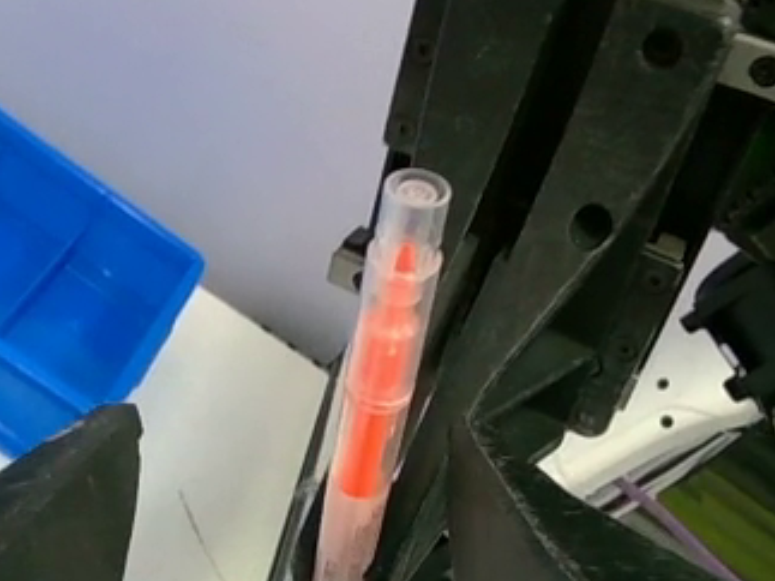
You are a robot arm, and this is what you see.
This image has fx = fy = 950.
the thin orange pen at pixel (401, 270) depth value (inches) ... 4.8
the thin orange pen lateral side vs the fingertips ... right
